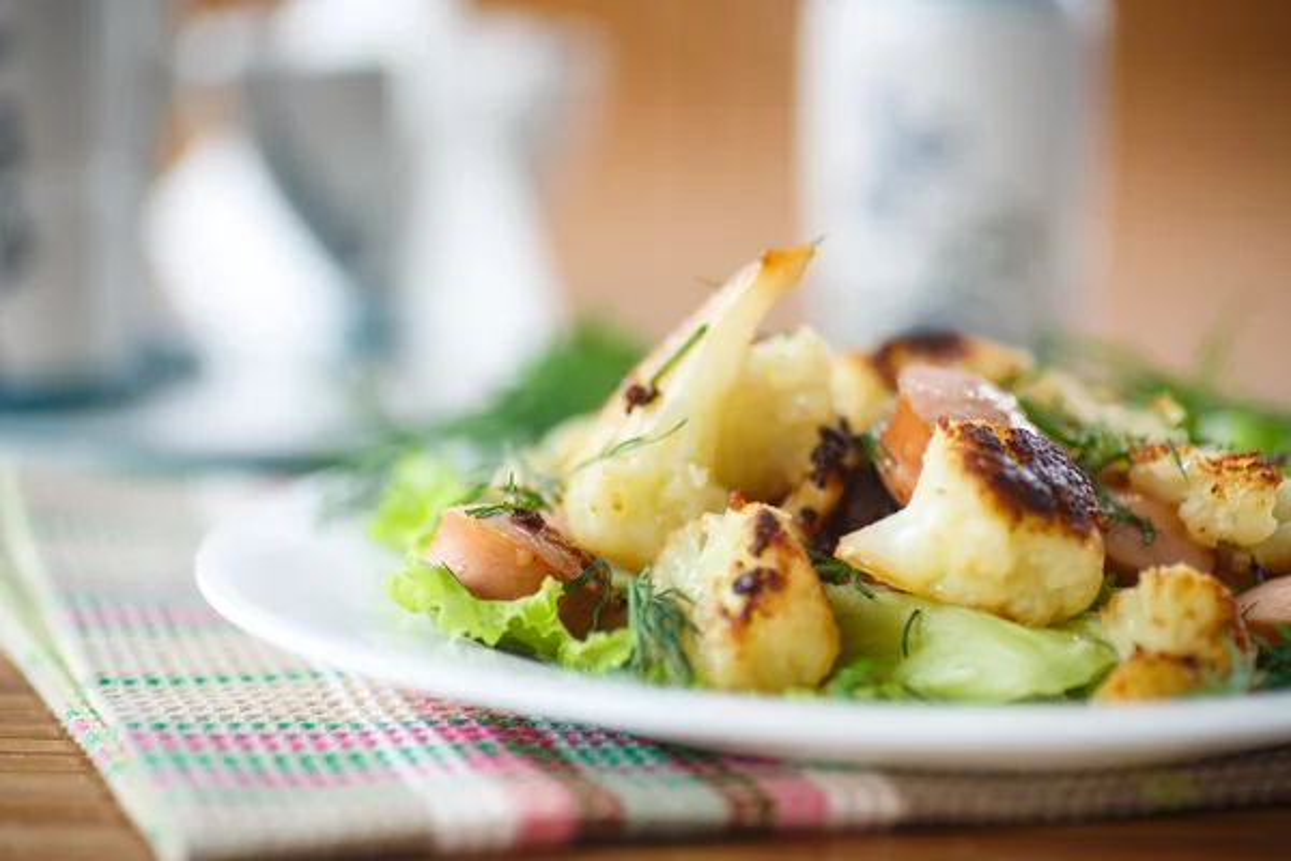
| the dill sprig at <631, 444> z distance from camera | 39.7 centimeters |
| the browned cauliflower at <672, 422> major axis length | 5.8 centimeters |
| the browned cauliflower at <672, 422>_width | 2.3 centimeters |
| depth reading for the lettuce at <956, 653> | 35.5 centimeters |
